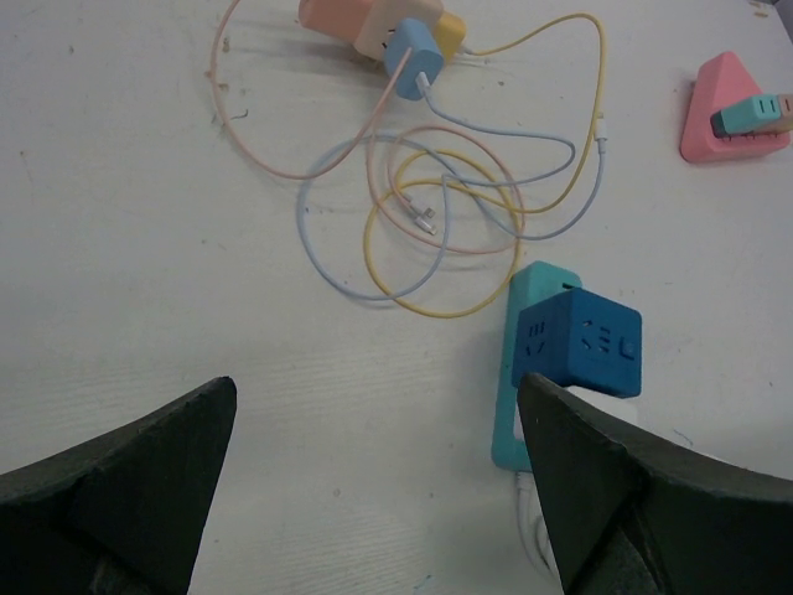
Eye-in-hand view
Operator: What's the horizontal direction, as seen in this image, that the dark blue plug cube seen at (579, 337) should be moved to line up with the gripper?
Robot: Left.
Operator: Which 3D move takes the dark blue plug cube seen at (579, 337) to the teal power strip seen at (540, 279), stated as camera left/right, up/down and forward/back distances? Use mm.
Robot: Left 2 mm; up 38 mm; forward 76 mm.
